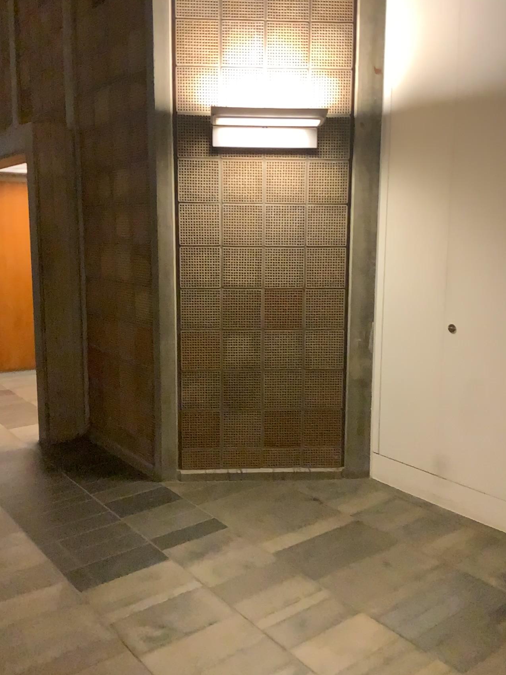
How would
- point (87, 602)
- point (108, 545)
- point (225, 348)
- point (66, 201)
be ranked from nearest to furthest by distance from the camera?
point (87, 602) < point (108, 545) < point (225, 348) < point (66, 201)

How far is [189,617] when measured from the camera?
8.39ft

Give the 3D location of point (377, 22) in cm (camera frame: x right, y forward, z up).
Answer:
(71, 355, 179)

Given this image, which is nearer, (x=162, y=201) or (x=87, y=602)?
(x=87, y=602)

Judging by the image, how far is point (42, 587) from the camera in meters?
2.76

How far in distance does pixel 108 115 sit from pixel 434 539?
10.7 feet

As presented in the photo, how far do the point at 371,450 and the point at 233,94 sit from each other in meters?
2.29

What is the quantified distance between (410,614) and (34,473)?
8.19ft

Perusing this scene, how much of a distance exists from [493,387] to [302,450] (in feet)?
4.18

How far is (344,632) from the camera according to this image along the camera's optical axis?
2.46 metres

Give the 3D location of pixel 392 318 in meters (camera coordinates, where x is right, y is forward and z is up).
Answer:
(0.83, 3.77, 0.11)

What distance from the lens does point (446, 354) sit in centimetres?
348

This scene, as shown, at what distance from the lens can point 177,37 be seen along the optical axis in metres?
3.54

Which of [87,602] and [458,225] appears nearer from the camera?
[87,602]

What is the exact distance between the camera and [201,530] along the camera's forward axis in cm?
328

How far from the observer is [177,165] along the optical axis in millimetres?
3665

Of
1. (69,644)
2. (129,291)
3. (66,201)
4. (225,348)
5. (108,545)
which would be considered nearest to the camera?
(69,644)

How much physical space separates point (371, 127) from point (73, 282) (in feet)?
7.78

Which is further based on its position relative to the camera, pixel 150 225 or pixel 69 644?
pixel 150 225

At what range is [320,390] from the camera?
155 inches

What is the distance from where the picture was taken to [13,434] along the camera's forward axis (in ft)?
15.9

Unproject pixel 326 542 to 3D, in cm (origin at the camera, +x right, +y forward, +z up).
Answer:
(36, 316, -101)

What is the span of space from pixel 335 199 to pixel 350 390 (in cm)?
117
